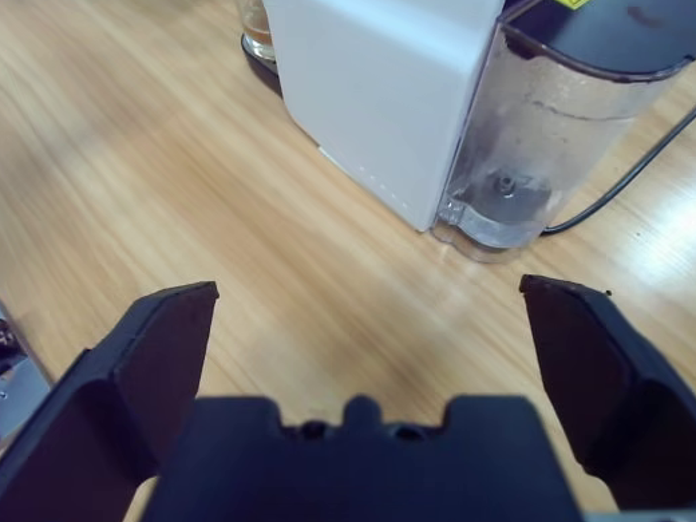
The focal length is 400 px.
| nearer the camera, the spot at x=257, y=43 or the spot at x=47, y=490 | The spot at x=47, y=490 |
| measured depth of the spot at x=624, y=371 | 7 centimetres |
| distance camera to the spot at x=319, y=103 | 32 centimetres |
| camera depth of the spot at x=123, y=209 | 34 centimetres |
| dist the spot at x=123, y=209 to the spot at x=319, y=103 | 18 centimetres |
